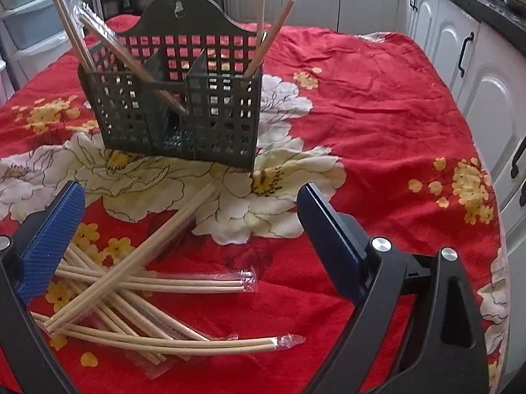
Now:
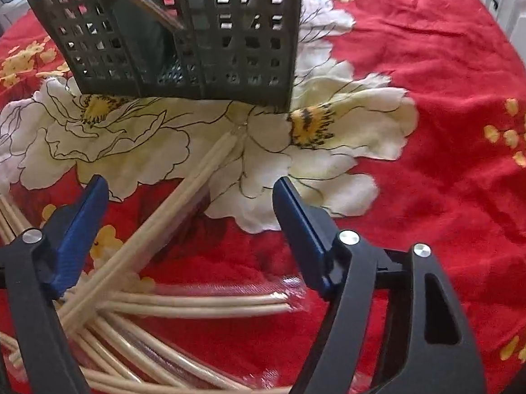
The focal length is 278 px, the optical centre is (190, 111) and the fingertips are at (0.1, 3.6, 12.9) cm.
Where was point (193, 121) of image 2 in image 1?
[187, 174]
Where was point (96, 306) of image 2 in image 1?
[114, 286]
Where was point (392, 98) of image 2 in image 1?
[328, 163]
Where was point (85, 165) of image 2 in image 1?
[109, 198]
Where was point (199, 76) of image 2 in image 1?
[193, 145]
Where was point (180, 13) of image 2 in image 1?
[185, 103]
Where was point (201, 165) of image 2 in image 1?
[191, 202]
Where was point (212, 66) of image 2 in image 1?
[202, 139]
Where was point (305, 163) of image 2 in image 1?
[260, 204]
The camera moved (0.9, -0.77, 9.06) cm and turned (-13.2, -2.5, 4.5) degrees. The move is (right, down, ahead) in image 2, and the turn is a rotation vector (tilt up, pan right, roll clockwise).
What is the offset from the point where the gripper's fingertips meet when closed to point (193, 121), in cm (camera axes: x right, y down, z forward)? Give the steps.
Same point in image 1: (187, 174)
Lens distortion: too large to triangulate
Depth: about 18.0 cm
Right of the camera = (x - centre x) * depth / focal length = (193 - 190) * 18.0 / 278 = 0.2 cm
Down from the camera = (y - centre y) * depth / focal length = (121 - 111) * 18.0 / 278 = 0.6 cm
Offset = (right, down, depth) - fingertips = (0.2, 0.6, 18.0) - (0.1, 3.6, 12.9) = (0.1, -3.0, 5.1) cm
Between the fingers? no
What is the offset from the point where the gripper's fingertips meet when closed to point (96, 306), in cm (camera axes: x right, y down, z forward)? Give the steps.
Same point in image 1: (114, 286)
Lens distortion: noticeable, but triangulation still works here
Without the rotation = (114, 286) rotated by (13.2, 2.5, -4.5) degrees = (144, 210)
Parallax in y = 210 - 306 = -96 px
Pixels from centre = 210 - 111 = 99 px
Depth = (focal length * move down - pixels from centre * move ahead) / parallax = (278 * (-0.77) - 99 * 9.06) / (-96) = (-214.06 - 896.94) / (-96) = -1111 / (-96) = 11.6 cm
Right of the camera: about -5.1 cm
Down from the camera: about 10.5 cm
Offset = (right, down, depth) - fingertips = (-5.1, 10.5, 11.6) - (0.1, 3.6, 12.9) = (-5.2, 6.9, -1.3) cm
Between the fingers? no
